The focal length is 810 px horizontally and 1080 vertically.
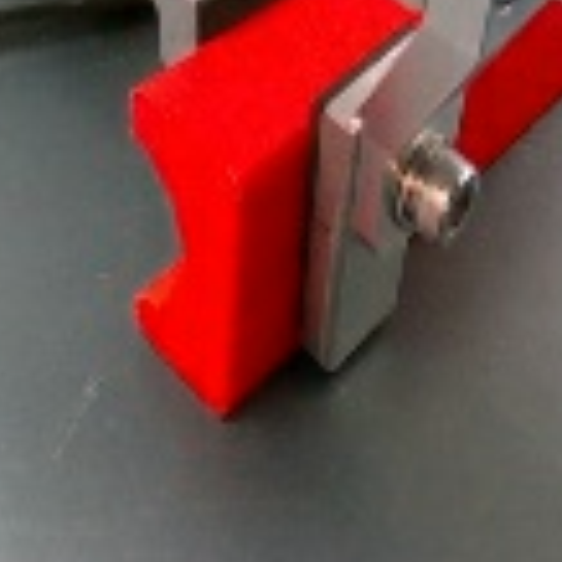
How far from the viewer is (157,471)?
130mm

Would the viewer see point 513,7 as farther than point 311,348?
No

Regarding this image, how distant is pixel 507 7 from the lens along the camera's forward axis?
0.106m

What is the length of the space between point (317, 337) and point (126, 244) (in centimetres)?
4.5

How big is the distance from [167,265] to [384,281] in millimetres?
43

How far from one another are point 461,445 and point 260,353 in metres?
0.036

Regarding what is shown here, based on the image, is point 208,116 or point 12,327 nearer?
point 208,116

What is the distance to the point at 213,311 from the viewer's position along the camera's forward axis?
13.2cm

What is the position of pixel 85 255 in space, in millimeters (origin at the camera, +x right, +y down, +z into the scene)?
(-39, -4, 160)

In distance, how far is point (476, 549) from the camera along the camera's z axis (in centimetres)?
12.6

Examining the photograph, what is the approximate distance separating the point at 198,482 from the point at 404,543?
0.034m

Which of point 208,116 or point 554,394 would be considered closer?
point 208,116

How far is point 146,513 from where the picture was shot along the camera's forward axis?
12.5cm

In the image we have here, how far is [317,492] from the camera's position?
0.130 m

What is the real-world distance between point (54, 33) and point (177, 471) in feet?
0.362

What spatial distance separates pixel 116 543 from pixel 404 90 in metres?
0.066

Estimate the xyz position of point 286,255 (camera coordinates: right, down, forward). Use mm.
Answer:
(1, -3, 134)

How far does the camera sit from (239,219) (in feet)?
0.397

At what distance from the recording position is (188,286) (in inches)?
5.27

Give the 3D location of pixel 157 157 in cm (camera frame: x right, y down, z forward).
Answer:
(-2.0, -1.5, 13.1)

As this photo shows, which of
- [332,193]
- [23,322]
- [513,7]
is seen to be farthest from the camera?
[23,322]

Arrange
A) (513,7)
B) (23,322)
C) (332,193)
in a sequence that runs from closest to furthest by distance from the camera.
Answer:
(513,7) → (332,193) → (23,322)

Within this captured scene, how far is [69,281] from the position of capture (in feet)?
0.509
